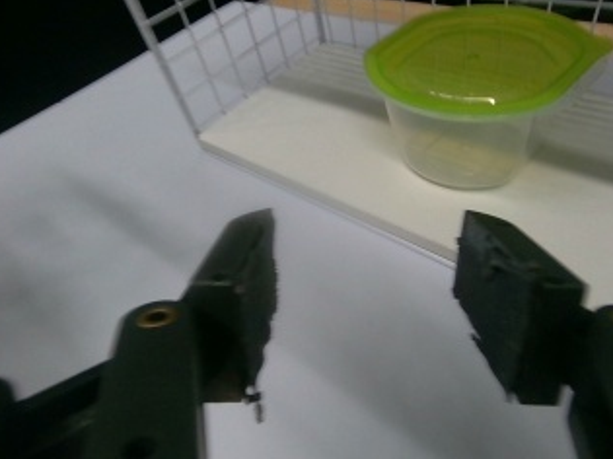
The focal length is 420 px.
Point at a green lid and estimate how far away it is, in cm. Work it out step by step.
Location: (481, 61)
Opposite edges: (364, 62), (594, 62)
Apparent span = 594 - 364 = 230 px
True span: about 10.4 cm
Distance = focal length * true span / apparent span = 420 * 10.4 / 230 = 19.0 cm
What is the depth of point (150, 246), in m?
0.266
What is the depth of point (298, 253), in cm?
24.1
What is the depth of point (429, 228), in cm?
21.9
